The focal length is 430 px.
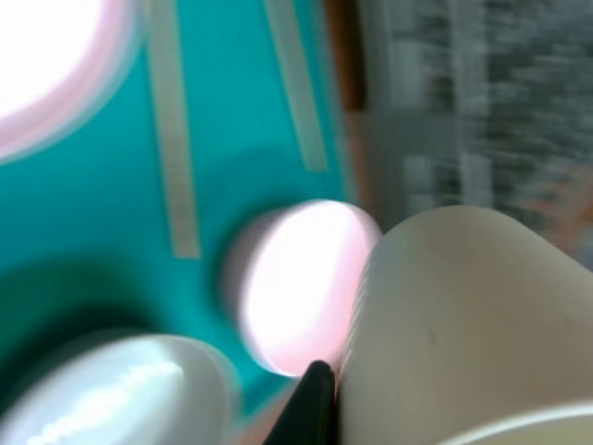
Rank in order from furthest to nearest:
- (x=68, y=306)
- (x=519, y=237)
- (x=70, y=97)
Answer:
(x=68, y=306) > (x=70, y=97) > (x=519, y=237)

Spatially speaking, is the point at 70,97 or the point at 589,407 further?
the point at 70,97

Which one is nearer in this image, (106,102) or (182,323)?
(106,102)

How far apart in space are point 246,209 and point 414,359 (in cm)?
23.4

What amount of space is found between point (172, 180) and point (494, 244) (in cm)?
20.1

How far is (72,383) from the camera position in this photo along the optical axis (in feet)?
0.761

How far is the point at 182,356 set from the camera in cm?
25.5

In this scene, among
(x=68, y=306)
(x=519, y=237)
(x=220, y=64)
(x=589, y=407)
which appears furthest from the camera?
(x=220, y=64)

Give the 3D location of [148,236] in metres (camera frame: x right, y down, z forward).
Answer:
(-0.083, 0.008, 0.254)

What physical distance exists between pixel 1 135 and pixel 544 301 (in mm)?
216

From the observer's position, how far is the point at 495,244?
9.5 centimetres

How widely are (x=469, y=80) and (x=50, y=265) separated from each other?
0.865 ft

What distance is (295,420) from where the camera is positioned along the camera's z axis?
6.6cm

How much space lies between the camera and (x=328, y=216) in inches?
11.46

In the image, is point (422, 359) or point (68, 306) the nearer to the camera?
point (422, 359)

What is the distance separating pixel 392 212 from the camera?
37.3 cm

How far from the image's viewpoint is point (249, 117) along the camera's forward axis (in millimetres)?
283

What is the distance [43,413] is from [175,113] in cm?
17.0

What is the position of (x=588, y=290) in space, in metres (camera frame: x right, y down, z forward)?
(0.052, 0.012, 0.071)

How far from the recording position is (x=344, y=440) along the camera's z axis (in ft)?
0.206

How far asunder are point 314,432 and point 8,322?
0.685ft

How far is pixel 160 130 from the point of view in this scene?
9.75 inches

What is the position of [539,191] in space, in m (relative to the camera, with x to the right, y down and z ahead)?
(0.303, -0.039, 0.508)
